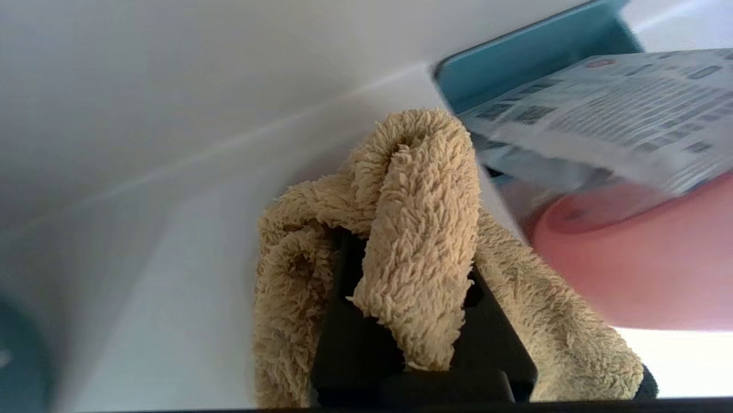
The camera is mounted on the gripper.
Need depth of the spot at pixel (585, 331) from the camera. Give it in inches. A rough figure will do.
Around 5 in.
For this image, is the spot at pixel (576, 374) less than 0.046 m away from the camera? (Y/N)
N
